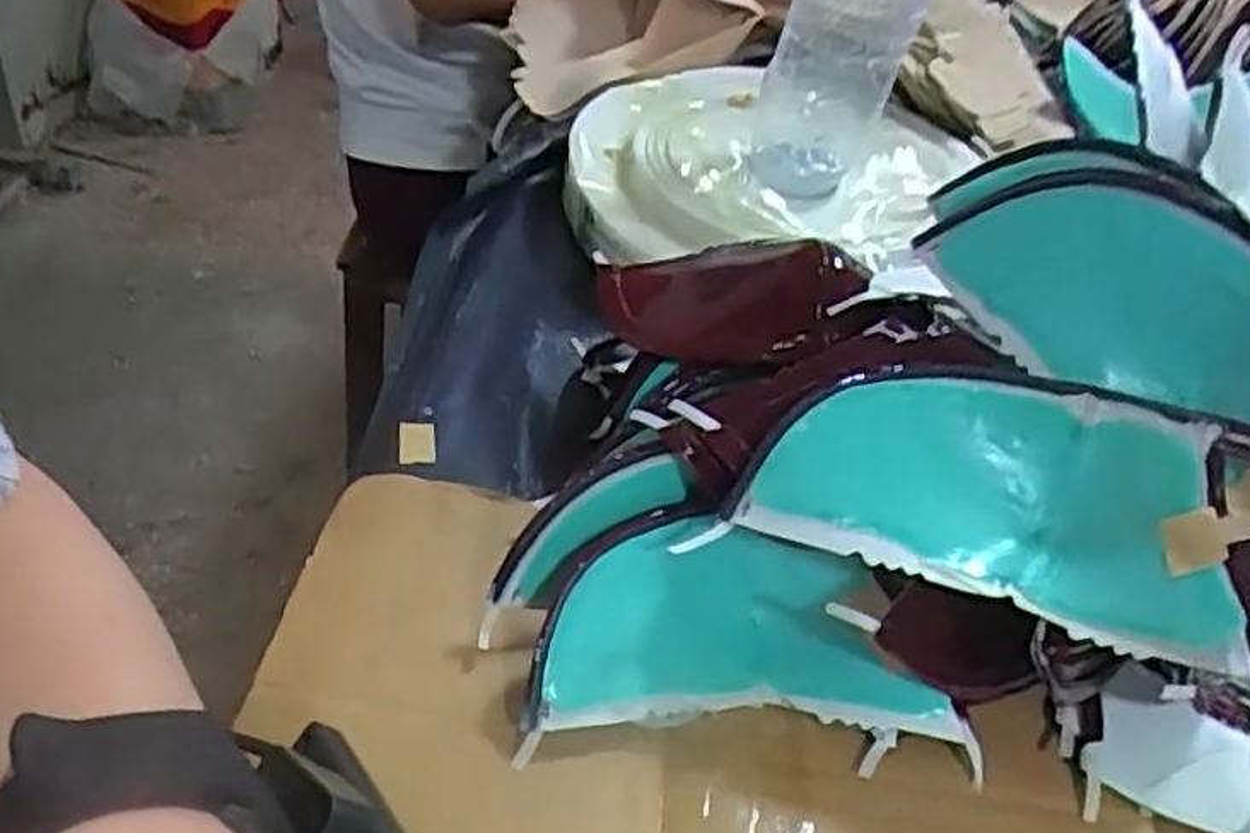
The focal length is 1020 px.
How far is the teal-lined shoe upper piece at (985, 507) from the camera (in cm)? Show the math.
Edges: (739, 487), (1247, 626)
Actual size ≈ 16.0 cm
Apparent size = √((1247 - 739)² + (626 - 487)²) = 527 px
Depth = focal length · actual size / apparent size = 1020 · 16.0 / 527 = 31.0 cm
